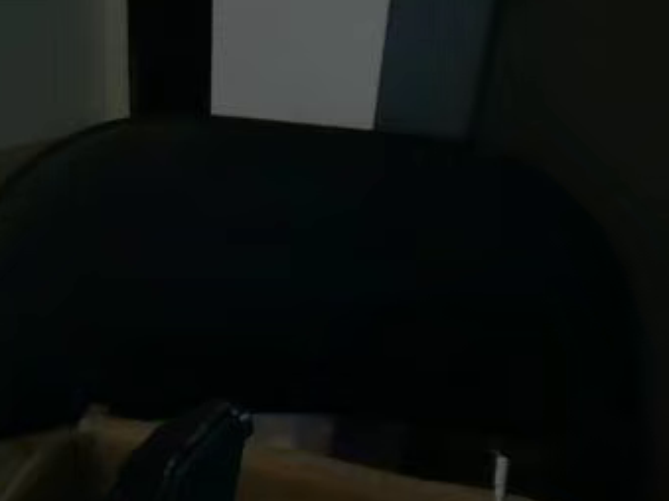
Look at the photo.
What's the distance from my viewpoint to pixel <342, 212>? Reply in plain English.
Pixel <342, 212> appears at a camera distance of 477 mm.

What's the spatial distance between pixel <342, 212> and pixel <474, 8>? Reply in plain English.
The real-world distance between pixel <342, 212> and pixel <474, 8> is approximately 192 mm.

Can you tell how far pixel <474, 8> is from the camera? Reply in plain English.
From the viewpoint of this photo, pixel <474, 8> is 563 mm away.

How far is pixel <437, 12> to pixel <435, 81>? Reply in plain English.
The actual distance between pixel <437, 12> and pixel <435, 81> is close to 48 mm.

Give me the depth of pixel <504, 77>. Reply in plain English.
Relative to the camera, pixel <504, 77> sits at a depth of 593 mm.

